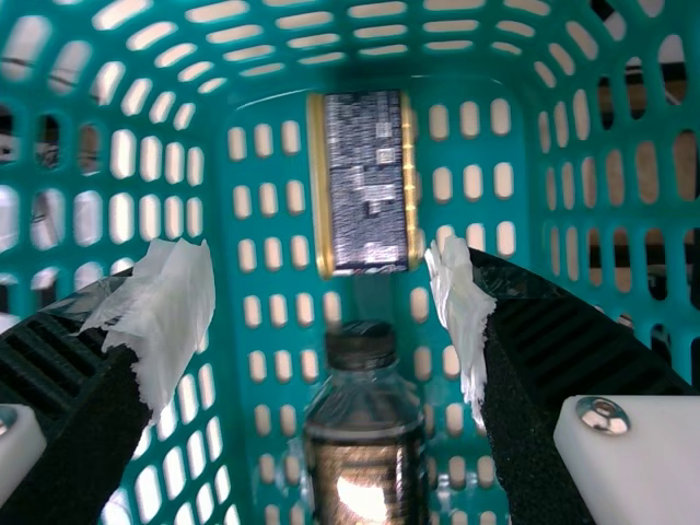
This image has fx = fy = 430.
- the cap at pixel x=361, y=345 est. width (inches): 1.4
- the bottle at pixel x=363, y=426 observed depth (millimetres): 211
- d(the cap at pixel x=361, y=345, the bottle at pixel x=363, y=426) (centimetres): 4.0
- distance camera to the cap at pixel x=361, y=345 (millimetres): 221
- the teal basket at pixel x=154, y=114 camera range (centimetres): 22.0
